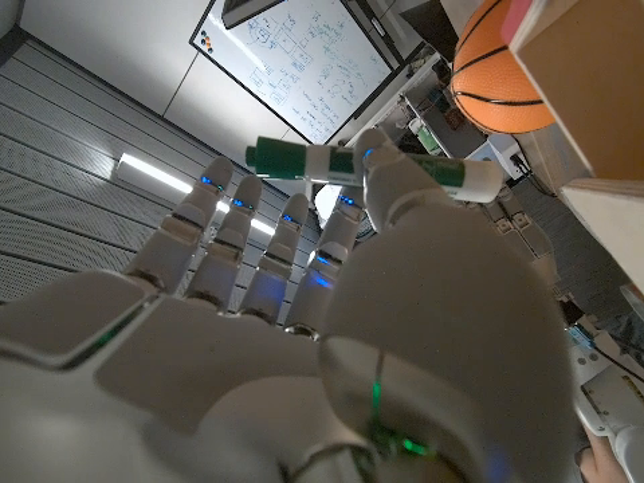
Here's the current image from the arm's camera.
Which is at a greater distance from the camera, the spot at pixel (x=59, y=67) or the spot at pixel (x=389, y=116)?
The spot at pixel (x=389, y=116).
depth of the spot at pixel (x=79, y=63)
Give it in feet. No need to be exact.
6 ft.
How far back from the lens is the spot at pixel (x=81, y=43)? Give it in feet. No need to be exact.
6 ft.
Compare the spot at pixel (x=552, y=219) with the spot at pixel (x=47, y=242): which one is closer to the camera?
The spot at pixel (x=47, y=242).
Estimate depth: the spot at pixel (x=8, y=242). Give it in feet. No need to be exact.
4 ft.
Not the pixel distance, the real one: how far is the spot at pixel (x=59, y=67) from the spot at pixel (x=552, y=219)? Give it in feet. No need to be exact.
11 ft.
